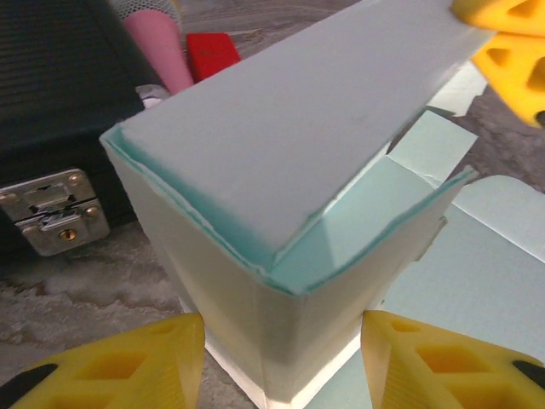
In the camera image, if the gripper moves a little to the left, is it moving toward or away from the metal latch at (55, 217)? -> Toward.
Nudging the metal latch at (55, 217) so it sits nearer the image's vertical centre line means moving it which way, left or right? -> Right.
